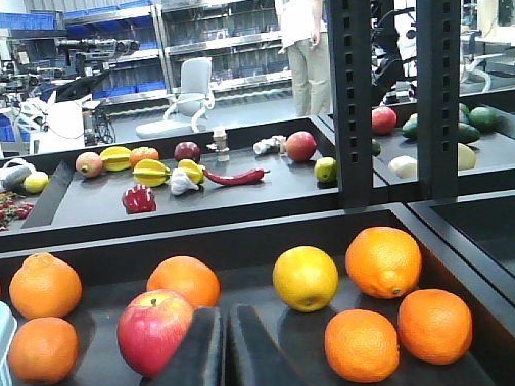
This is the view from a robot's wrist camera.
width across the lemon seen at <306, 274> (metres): 0.083
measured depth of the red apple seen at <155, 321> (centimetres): 54.6
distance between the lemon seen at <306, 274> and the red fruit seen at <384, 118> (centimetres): 98.1
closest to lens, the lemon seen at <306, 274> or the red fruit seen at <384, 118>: lemon
